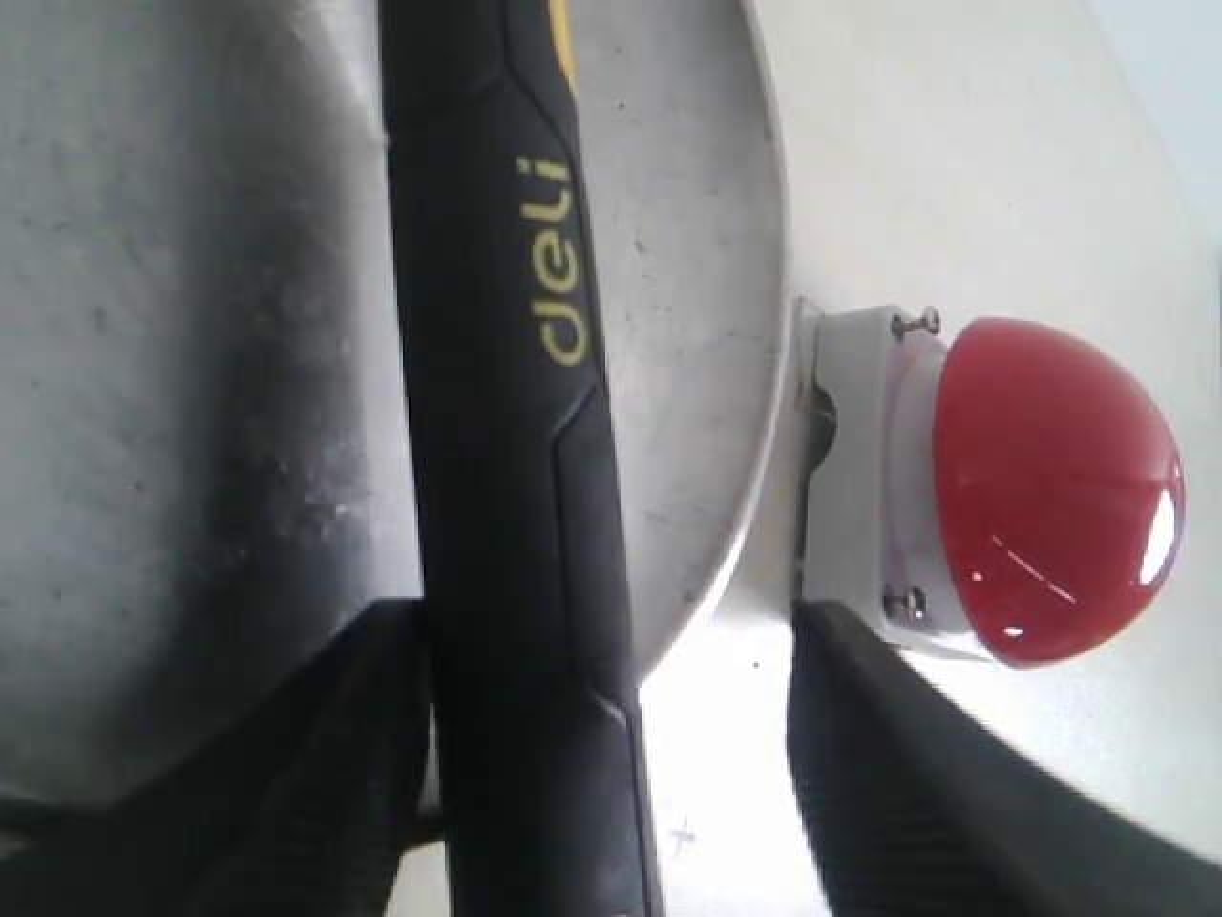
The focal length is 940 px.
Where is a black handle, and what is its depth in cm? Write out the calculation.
Location: (506, 381)
Endpoints: (414, 468), (614, 450)
Apparent span = √((614 - 414)² + (468 - 450)²) = 201 px
Actual span ≈ 2.3 cm
Depth = focal length × actual span / apparent span = 940 × 2.3 / 201 = 10.8 cm
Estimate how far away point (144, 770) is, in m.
0.116
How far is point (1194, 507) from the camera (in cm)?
63.6
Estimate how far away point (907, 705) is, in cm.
9.0
